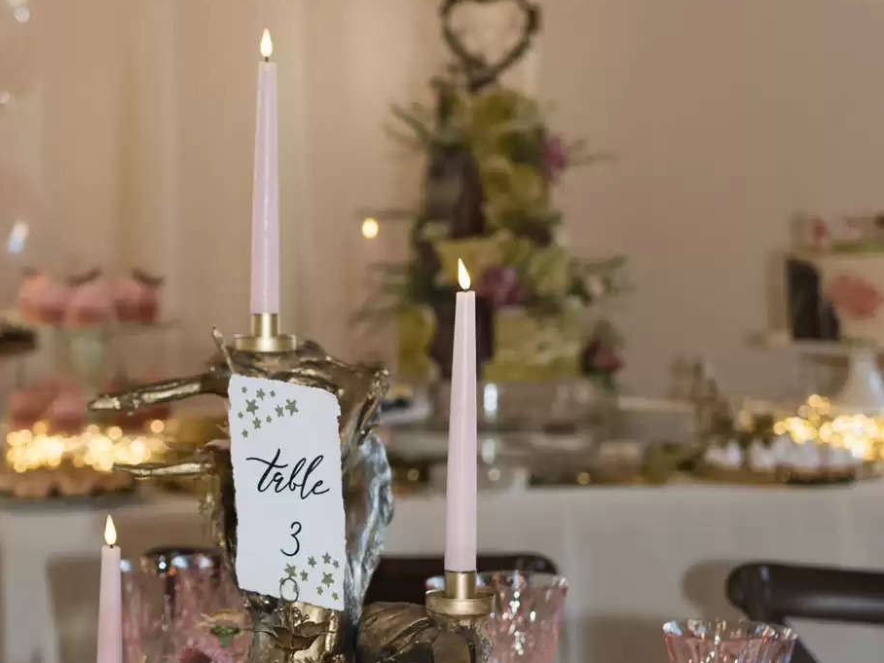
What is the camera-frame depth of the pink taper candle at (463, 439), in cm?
161.0
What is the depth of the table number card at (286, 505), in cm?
167.1
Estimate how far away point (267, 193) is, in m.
1.661
